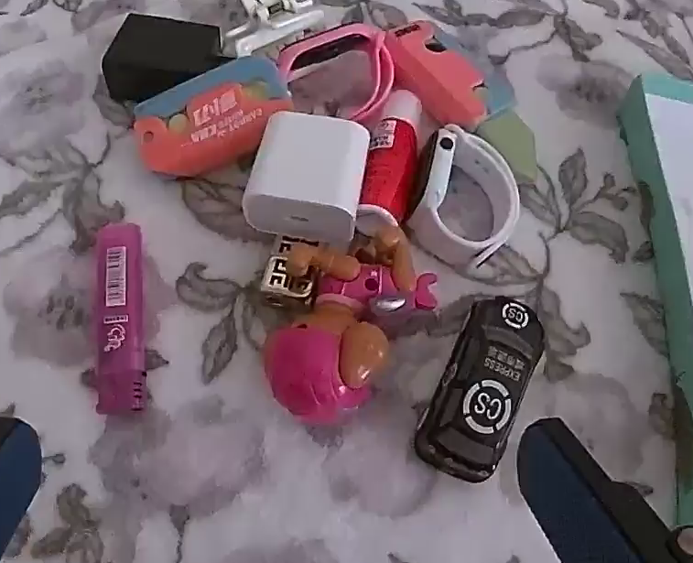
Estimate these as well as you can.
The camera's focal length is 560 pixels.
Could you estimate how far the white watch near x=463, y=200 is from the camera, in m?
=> 0.255 meters, roughly.
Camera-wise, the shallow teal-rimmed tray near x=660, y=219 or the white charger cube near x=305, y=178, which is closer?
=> The closer one is the white charger cube.
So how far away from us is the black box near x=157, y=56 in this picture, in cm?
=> Looks like 24.7 centimeters.
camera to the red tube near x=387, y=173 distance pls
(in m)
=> That's 0.233 meters.
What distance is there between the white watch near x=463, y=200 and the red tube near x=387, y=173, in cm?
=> 4.4 centimeters
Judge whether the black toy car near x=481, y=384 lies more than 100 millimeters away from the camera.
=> Yes.
